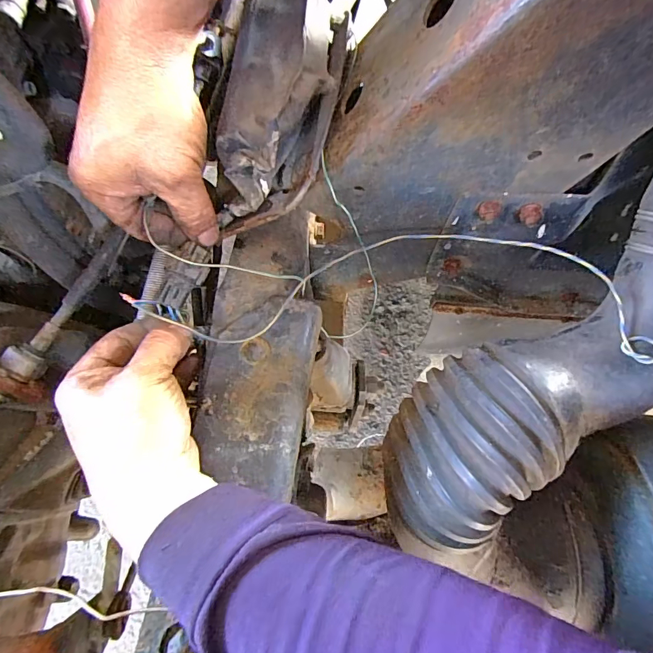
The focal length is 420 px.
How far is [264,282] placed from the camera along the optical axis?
33.4 centimetres

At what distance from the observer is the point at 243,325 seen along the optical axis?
31.9 cm

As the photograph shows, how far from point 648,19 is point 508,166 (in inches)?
3.98

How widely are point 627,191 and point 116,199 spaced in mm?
388

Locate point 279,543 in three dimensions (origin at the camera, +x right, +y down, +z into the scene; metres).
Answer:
(-0.023, 0.107, 0.207)

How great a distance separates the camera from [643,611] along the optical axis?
27.8 cm

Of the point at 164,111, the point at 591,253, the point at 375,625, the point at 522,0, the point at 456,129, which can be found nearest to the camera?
the point at 375,625

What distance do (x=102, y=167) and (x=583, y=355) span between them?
327 mm

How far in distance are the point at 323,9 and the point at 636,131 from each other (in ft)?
0.716

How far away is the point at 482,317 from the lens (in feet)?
1.658

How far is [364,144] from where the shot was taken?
0.281 m

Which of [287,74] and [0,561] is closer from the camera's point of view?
[287,74]

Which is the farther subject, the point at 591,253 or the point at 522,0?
the point at 591,253

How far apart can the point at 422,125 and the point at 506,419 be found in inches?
7.55

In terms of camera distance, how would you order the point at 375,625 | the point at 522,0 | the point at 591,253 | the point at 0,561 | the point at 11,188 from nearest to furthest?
the point at 375,625 → the point at 522,0 → the point at 11,188 → the point at 591,253 → the point at 0,561

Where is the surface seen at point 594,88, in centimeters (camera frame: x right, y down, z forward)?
(14.7, -13.1, 23.1)

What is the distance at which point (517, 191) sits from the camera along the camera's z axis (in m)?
0.309

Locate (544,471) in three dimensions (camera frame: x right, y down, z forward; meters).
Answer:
(0.135, 0.090, 0.261)

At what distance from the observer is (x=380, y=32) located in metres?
0.296

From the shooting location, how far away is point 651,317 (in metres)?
0.282

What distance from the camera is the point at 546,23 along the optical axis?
0.200 meters

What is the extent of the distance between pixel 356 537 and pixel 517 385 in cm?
14.1
